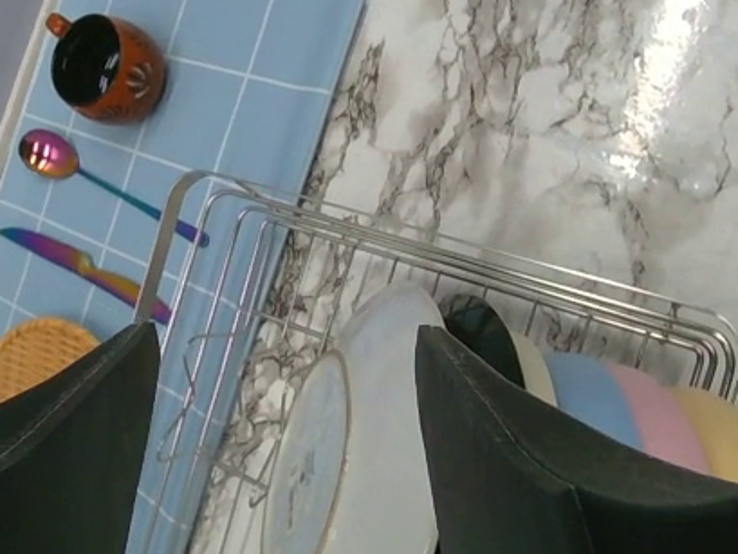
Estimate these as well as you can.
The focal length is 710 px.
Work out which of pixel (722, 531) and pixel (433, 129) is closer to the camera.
pixel (722, 531)

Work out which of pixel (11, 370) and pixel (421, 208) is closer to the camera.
pixel (421, 208)

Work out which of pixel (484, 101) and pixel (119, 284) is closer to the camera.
pixel (484, 101)

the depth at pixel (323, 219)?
~18.6 in

